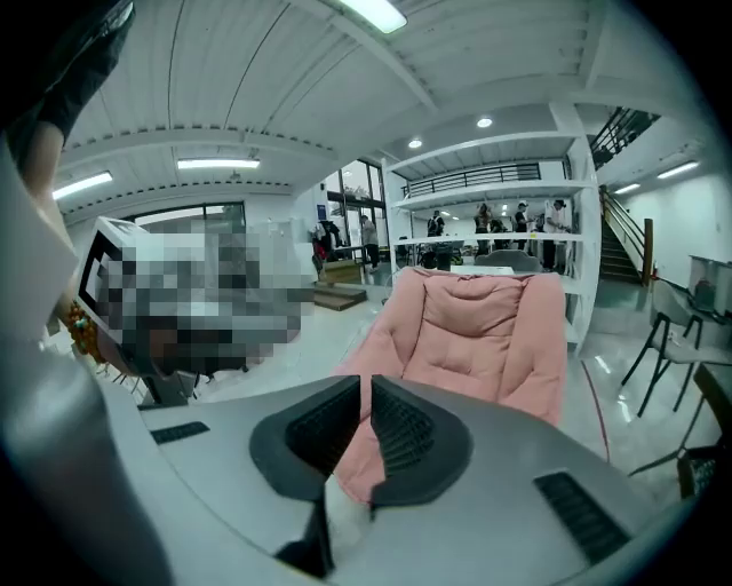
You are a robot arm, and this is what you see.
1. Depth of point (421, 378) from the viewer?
~60.2 cm.
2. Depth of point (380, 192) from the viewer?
~574.4 cm.
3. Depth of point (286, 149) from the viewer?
~212.7 cm.
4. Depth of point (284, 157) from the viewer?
~262.1 cm.
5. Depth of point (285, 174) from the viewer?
~332.5 cm.
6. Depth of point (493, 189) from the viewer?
~114.6 cm.
